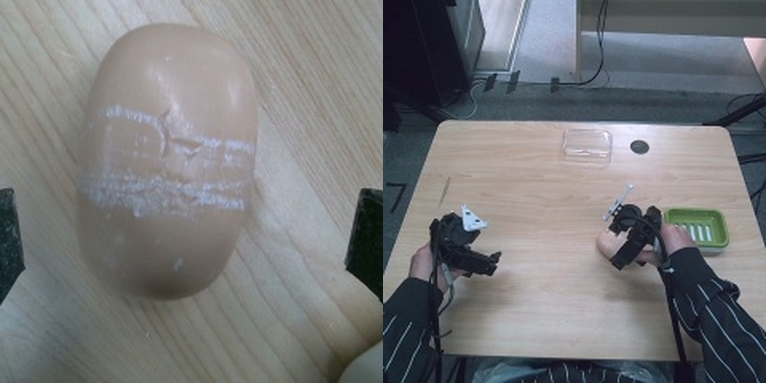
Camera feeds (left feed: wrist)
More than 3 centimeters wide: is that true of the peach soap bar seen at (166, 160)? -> yes
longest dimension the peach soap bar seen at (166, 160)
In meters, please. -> roughly 0.089 meters
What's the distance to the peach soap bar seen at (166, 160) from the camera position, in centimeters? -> roughly 10.3 centimeters
